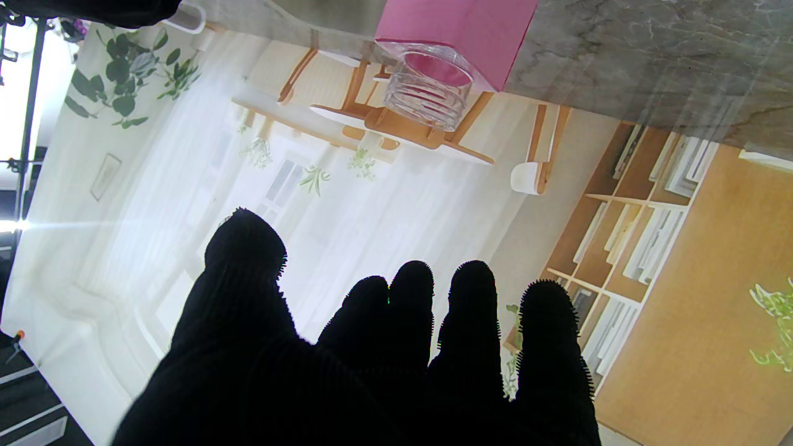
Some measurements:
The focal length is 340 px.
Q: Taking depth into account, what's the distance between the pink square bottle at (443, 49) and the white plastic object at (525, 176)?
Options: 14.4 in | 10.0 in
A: 14.4 in
